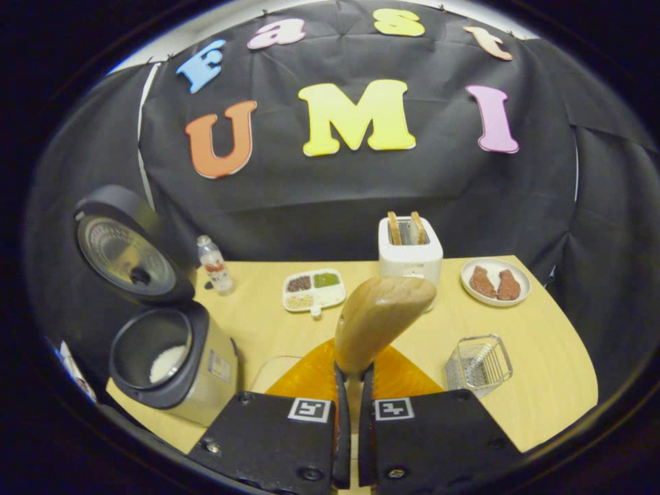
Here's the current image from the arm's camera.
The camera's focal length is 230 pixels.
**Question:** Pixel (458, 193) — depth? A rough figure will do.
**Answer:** About 62 cm

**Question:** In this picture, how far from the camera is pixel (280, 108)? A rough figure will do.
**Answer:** About 59 cm

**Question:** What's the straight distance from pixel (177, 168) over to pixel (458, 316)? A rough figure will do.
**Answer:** About 109 cm

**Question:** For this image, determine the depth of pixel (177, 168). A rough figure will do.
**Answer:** About 68 cm

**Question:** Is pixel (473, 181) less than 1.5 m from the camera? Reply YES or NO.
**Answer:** YES

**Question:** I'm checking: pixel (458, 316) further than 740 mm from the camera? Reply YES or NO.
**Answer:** NO

